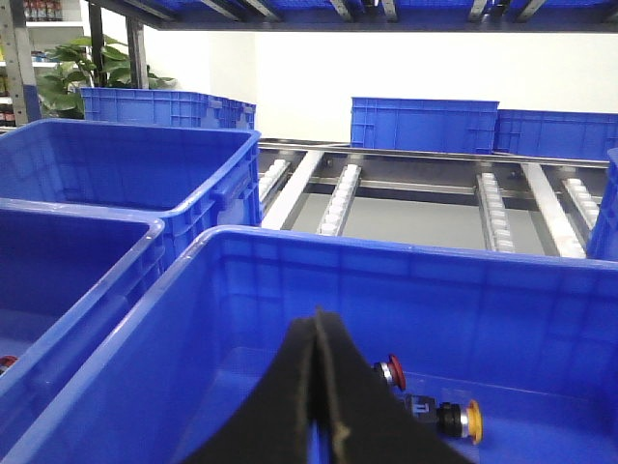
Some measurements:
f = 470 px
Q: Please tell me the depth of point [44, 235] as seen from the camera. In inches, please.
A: roughly 22.0 inches
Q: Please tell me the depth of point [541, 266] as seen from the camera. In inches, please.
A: roughly 17.2 inches
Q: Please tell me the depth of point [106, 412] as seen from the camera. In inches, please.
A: roughly 13.2 inches
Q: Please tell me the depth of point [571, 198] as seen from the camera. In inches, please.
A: roughly 37.4 inches
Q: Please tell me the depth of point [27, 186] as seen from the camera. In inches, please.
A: roughly 33.4 inches
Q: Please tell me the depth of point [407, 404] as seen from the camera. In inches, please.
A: roughly 17.8 inches
